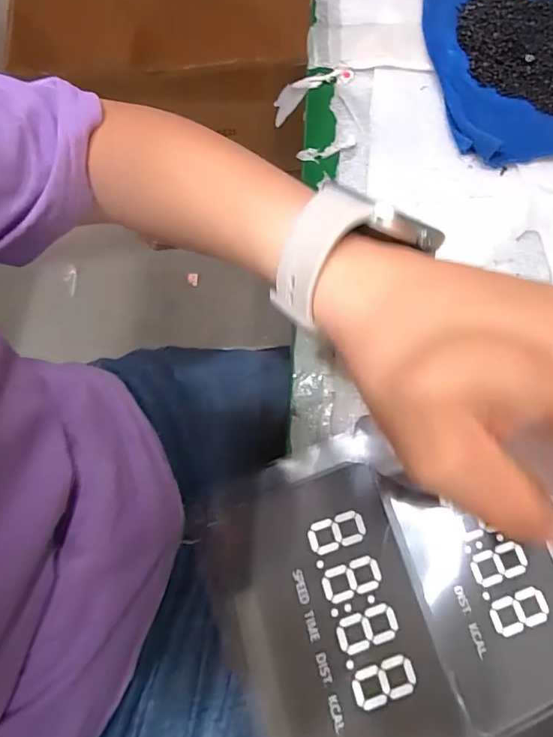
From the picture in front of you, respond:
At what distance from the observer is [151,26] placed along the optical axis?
1.085 metres

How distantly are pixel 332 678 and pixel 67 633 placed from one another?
0.201 metres

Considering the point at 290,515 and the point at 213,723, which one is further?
the point at 213,723

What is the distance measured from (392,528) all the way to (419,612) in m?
0.034

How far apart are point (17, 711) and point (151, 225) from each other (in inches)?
11.23

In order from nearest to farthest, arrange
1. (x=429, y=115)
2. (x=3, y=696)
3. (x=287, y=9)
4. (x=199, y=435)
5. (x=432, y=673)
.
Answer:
(x=432, y=673) → (x=429, y=115) → (x=3, y=696) → (x=199, y=435) → (x=287, y=9)

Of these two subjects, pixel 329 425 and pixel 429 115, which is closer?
pixel 329 425

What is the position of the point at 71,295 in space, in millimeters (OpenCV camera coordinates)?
(-439, -200, 1183)

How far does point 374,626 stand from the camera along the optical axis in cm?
21.6

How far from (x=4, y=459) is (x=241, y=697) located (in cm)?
25.8

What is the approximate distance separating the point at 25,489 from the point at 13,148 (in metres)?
0.181

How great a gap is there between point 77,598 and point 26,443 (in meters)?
0.108

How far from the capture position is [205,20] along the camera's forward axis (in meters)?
1.058

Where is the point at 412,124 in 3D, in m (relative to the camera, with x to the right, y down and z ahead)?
(0.095, -0.170, 0.275)

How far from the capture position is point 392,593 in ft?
0.710

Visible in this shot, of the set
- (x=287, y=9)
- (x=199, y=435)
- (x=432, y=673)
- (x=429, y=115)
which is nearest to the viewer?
(x=432, y=673)

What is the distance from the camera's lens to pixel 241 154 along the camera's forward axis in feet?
0.732

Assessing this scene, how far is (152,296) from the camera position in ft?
3.894

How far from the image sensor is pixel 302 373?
252 mm

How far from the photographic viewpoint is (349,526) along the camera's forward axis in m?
0.225

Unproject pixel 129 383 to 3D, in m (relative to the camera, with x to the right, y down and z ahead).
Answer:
(-0.121, 0.001, 0.474)

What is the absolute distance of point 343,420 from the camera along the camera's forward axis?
241mm

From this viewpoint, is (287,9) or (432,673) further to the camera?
(287,9)
